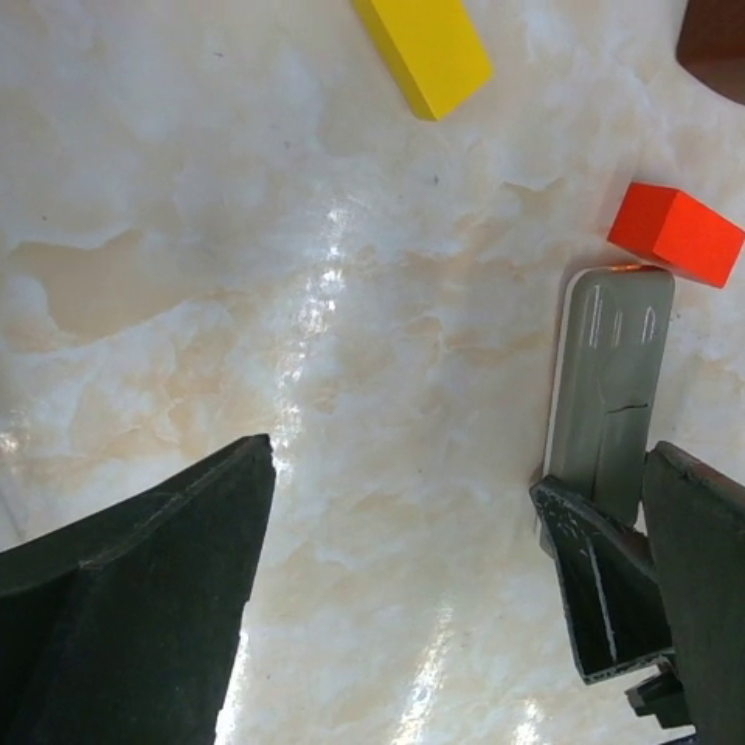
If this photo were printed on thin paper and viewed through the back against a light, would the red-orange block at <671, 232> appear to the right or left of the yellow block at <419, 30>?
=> left
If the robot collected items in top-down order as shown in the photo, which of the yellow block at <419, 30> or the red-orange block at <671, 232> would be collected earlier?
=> the yellow block
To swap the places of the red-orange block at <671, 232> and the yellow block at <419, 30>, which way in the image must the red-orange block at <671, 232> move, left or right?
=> left
